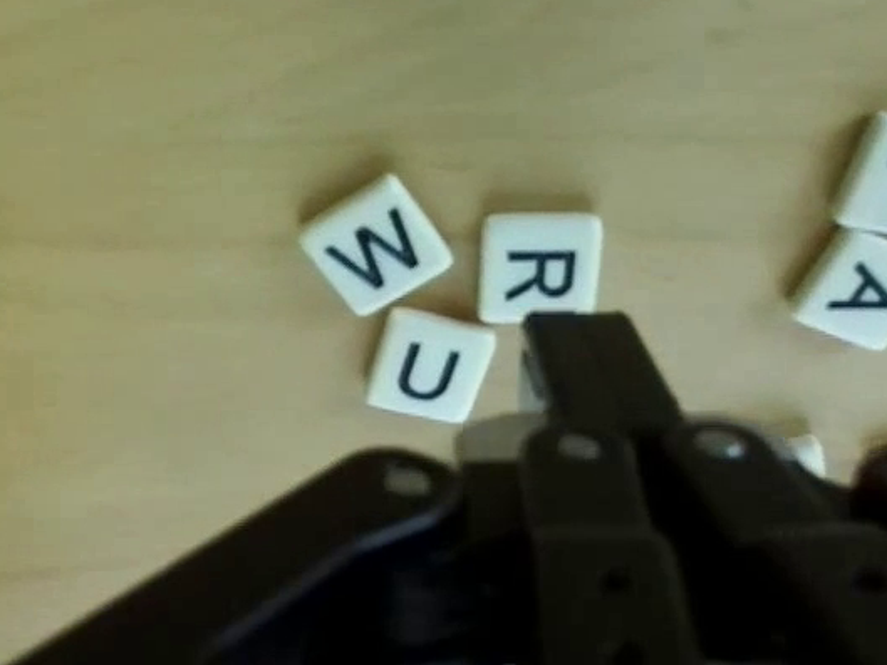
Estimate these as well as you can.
Width-wise, the white tile seen at (374, 247) comes in at 0.019m.
In this image, the depth of the white tile seen at (374, 247) is roughly 0.193m.
